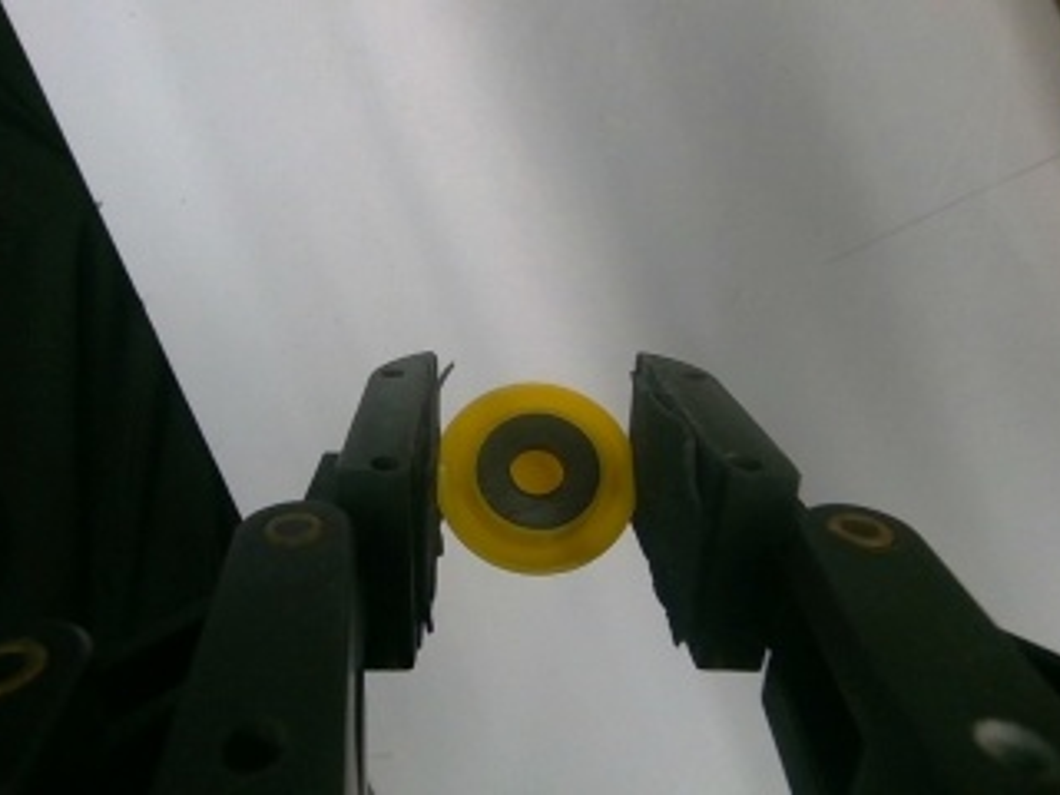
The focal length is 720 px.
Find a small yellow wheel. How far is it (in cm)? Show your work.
Location: (534, 491)
Edge pixels: (536, 385), (536, 571)
Size in the image = 571 - 385 = 186 px
Actual size ≈ 2.3 cm
Depth = focal length * actual size / size in the image = 720 * 2.3 / 186 = 8.9 cm
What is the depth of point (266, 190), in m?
0.24
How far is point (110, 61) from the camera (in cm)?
24.2
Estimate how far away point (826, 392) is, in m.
0.23
